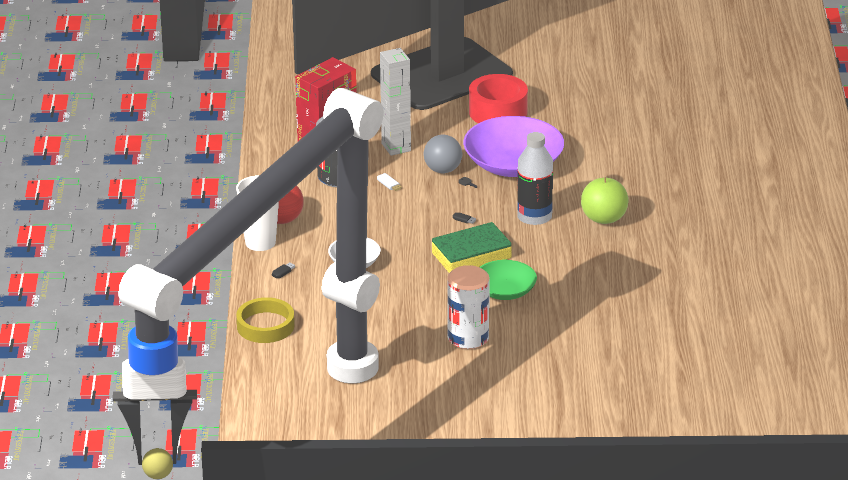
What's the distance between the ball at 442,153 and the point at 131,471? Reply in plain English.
That's roughly 87 centimeters.
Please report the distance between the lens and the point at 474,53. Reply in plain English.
566 centimeters, roughly.
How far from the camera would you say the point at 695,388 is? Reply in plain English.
483 centimeters, roughly.
